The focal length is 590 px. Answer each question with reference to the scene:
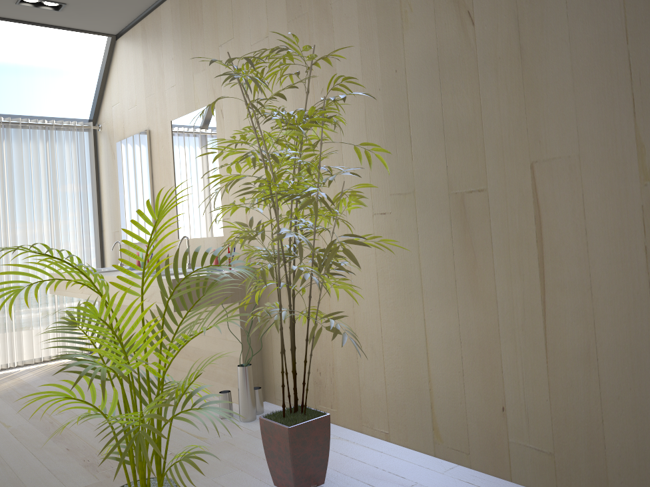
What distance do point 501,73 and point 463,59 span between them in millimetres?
187

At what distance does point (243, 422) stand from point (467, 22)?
7.34 ft

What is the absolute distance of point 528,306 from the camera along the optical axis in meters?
2.12

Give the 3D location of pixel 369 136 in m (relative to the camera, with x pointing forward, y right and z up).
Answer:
(2.68, 0.21, 0.49)

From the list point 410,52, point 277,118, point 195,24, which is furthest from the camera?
point 195,24

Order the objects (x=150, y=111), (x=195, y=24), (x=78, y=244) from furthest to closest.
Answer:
1. (x=78, y=244)
2. (x=150, y=111)
3. (x=195, y=24)

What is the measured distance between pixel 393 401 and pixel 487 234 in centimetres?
93

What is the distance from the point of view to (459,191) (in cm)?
231

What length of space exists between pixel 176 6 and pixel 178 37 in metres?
0.22

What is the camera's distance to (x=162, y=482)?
74.9 inches

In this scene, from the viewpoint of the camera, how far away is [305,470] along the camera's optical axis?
7.44 ft

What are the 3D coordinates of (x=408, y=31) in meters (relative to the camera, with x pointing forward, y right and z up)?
(2.45, 0.35, 0.90)

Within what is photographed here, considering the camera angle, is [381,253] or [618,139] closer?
[618,139]

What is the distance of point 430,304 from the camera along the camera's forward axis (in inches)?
97.5

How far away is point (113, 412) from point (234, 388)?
1577mm

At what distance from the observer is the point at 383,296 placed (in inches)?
106

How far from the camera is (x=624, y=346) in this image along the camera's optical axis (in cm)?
187

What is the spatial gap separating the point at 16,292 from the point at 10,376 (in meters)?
3.29

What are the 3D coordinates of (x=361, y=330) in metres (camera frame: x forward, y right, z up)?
(2.82, 0.17, -0.41)

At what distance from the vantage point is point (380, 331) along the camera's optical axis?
272cm

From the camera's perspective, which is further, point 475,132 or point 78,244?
point 78,244

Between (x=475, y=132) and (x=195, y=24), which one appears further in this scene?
(x=195, y=24)

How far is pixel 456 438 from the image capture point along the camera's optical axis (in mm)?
2426
